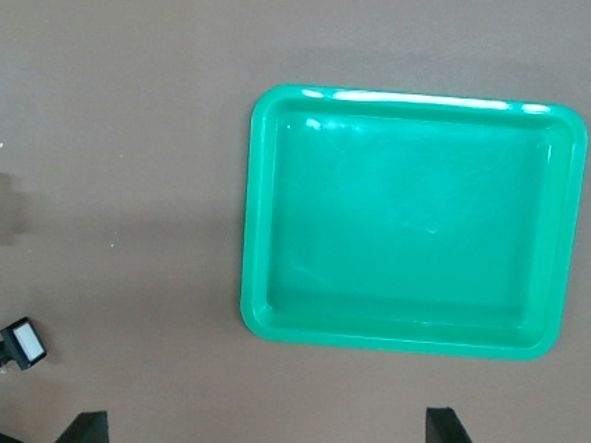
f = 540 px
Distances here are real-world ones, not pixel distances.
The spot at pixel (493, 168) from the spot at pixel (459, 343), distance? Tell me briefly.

Approximately 18.6 cm.

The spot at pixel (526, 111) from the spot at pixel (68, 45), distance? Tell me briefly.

Approximately 46.9 cm.

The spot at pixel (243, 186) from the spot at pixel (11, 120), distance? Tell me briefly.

Approximately 25.7 cm.

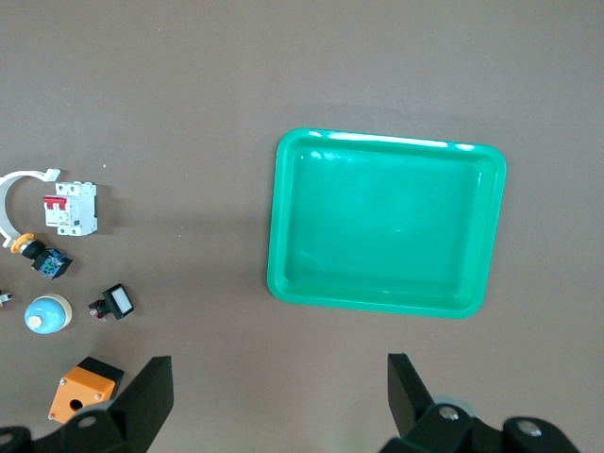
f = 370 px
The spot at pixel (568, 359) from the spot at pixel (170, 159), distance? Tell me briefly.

Approximately 71.6 cm.

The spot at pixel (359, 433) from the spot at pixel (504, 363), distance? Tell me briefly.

Approximately 27.1 cm.

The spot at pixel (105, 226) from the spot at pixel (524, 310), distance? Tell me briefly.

Approximately 68.6 cm.

